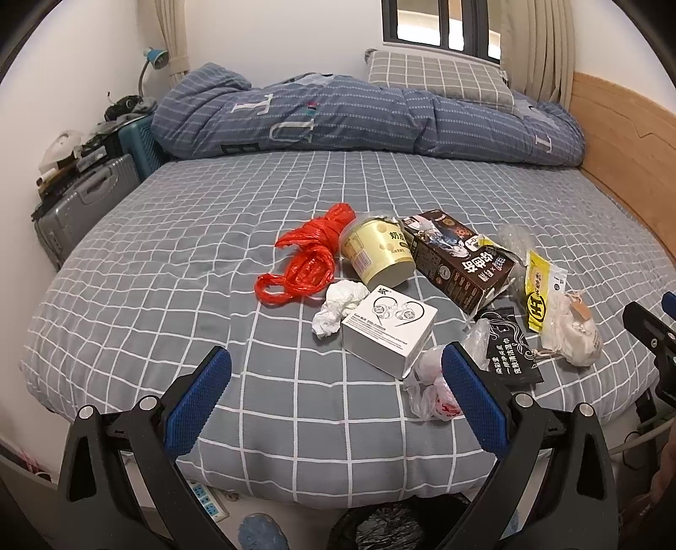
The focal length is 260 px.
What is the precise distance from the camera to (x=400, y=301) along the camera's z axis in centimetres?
25.7

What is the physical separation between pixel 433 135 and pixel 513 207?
374mm

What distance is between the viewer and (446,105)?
26.13 inches

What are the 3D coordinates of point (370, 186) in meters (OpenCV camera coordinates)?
(0.079, -0.208, 0.564)

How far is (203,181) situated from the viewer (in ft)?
2.15

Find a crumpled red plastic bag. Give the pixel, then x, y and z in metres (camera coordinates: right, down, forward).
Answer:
(310,264), at (-0.030, -0.016, 0.310)

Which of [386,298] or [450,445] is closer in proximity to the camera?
[450,445]

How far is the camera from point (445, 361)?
0.11 metres

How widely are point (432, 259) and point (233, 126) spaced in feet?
2.69

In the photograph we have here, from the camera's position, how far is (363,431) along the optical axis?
7.60 inches

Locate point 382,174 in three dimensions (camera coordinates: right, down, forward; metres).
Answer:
(0.122, -0.269, 0.631)

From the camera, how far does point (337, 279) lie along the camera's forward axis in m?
0.34

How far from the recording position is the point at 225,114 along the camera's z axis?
2.418 ft

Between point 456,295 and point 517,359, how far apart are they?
110mm

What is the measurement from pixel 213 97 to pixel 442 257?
3.311 feet

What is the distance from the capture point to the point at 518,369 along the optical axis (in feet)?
0.67

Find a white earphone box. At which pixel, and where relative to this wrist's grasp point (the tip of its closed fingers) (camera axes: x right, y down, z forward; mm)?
[388,327], offset (49, 10, 101)

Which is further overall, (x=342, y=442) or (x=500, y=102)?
(x=500, y=102)

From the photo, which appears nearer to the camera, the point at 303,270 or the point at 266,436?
the point at 266,436
